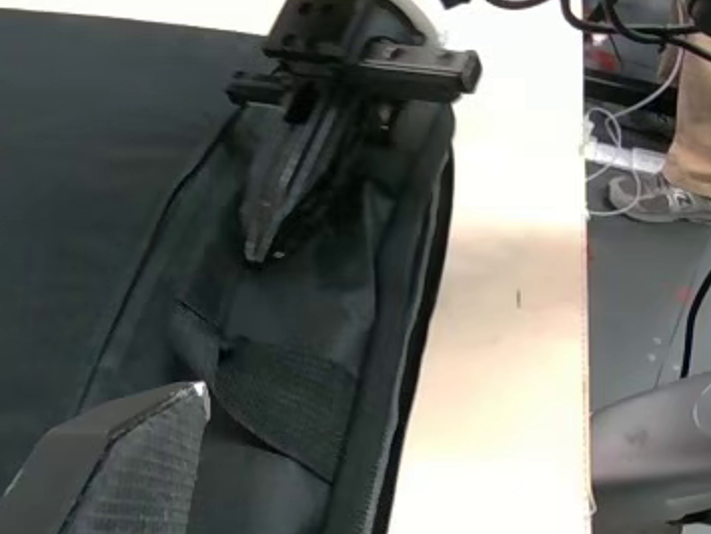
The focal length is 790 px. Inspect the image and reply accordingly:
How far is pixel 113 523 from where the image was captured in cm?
7.3

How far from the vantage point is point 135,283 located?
0.954ft

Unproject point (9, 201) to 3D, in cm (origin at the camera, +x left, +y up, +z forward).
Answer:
(13.7, 2.6, 32.2)

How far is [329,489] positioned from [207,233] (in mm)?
116

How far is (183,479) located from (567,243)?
0.925 ft

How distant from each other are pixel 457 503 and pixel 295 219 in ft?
0.418

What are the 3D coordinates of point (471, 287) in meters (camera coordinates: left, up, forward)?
(-0.048, -0.009, 0.327)

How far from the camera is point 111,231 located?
0.305 m

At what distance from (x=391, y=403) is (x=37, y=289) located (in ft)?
0.432

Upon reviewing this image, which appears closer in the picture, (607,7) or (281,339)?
(281,339)

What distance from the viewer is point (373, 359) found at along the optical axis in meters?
0.294

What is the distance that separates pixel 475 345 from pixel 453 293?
0.092ft

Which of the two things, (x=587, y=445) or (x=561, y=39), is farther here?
(x=561, y=39)

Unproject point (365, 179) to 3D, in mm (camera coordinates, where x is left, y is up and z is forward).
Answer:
(-5, 37, 343)

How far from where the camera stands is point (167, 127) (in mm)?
355

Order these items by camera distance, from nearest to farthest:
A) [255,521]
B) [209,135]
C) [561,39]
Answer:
[255,521]
[209,135]
[561,39]

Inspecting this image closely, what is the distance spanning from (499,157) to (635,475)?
0.268 meters

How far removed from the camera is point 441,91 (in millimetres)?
308

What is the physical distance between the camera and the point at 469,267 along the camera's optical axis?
0.336 m

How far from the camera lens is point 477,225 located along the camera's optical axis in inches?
14.04

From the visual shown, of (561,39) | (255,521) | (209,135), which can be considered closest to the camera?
(255,521)

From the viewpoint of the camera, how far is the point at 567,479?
0.869 feet
